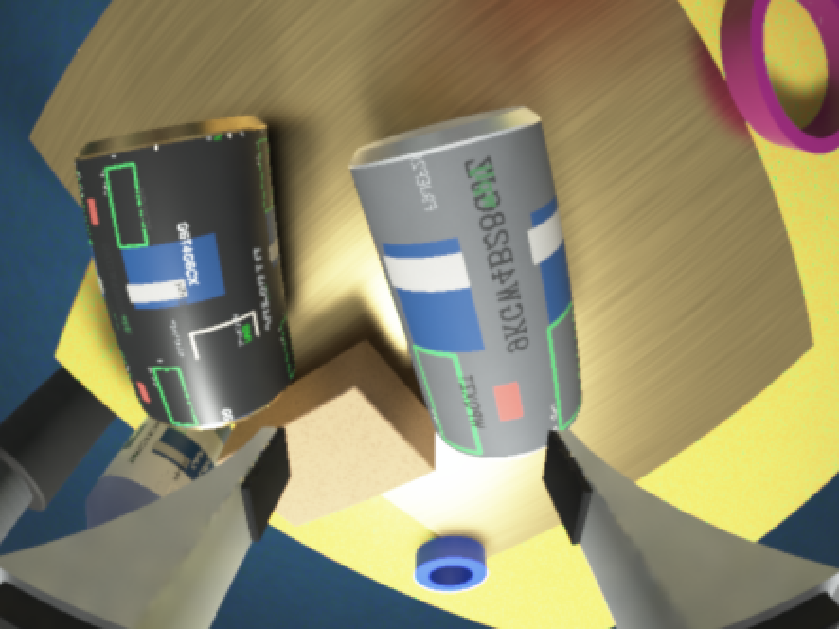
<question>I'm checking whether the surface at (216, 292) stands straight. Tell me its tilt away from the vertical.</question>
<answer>46 deg</answer>
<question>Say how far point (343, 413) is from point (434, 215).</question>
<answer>10.1 cm</answer>
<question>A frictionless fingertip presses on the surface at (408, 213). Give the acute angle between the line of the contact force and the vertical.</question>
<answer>29 deg</answer>
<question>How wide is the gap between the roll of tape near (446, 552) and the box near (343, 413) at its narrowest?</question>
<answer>9.5 cm</answer>
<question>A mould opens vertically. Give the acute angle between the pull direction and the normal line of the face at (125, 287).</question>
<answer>7 deg</answer>
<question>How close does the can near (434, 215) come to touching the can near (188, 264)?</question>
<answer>3.1 cm</answer>
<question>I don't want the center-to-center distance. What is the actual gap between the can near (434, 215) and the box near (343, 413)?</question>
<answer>1.4 cm</answer>
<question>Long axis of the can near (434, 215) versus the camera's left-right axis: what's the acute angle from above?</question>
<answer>75 deg</answer>
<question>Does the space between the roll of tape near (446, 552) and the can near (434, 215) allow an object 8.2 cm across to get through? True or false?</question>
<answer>true</answer>
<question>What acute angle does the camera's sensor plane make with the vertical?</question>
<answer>63 deg</answer>
